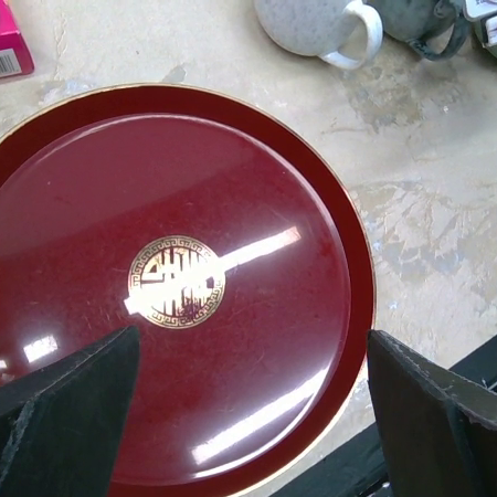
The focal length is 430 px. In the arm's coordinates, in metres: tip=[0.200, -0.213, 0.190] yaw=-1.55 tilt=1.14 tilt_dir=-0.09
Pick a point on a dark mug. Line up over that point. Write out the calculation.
Dark mug: at (412, 21)
Going straight down, the gripper lands at: (202, 368)
Gap right in the image ≈ 0.174 m
Gap up in the image ≈ 0.313 m
Image right, in the arm's axes = (cos(yaw), sin(yaw)) = (cos(-1.55), sin(-1.55)) = (0.021, -1.000)
Image up, in the arm's axes = (-sin(yaw), cos(yaw)) = (1.000, 0.021)
Move = gap right · image right + gap up · image up = 0.174 · (0.021, -1.000) + 0.313 · (1.000, 0.021) = (0.317, -0.167) m
Goal = tip + move = (0.200, -0.213) + (0.317, -0.167) = (0.517, -0.380) m
Distance to move = √(0.317² + (-0.167)²) = 0.358 m
Lined up to begin with (within 0.02 m)? 0.358 ≥ 0.02, so no
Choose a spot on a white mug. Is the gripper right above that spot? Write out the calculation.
White mug: at (310, 28)
Going straight down, the gripper lands at: (202, 368)
Gap right in the image ≈ 0.070 m
Gap up in the image ≈ 0.271 m
Image right, in the arm's axes = (cos(yaw), sin(yaw)) = (cos(-1.55), sin(-1.55)) = (0.021, -1.000)
Image up, in the arm's axes = (-sin(yaw), cos(yaw)) = (1.000, 0.021)
Move = gap right · image right + gap up · image up = 0.070 · (0.021, -1.000) + 0.271 · (1.000, 0.021) = (0.272, -0.064) m
Goal = tip + move = (0.200, -0.213) + (0.272, -0.064) = (0.472, -0.277) m
Distance to move = √(0.272² + (-0.064)²) = 0.279 m
Lined up (within 0.02 m)? 0.279 ≥ 0.02, so no
